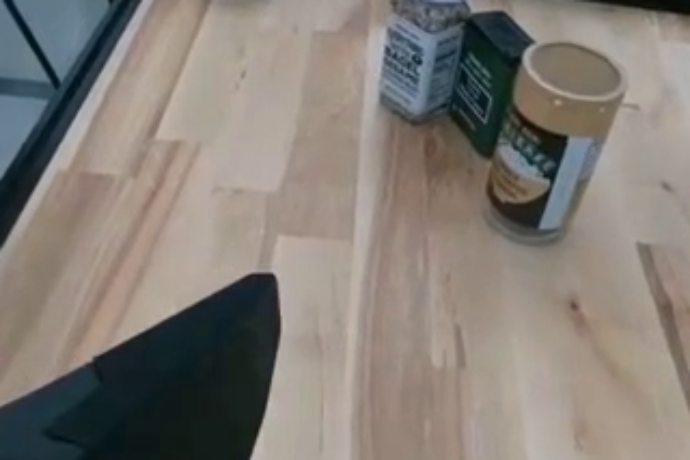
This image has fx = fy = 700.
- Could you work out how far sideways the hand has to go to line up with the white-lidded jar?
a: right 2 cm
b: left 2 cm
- b: left 2 cm
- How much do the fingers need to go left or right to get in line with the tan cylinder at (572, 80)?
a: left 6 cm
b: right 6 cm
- b: right 6 cm
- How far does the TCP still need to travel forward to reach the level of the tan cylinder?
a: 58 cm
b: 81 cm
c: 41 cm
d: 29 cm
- d: 29 cm
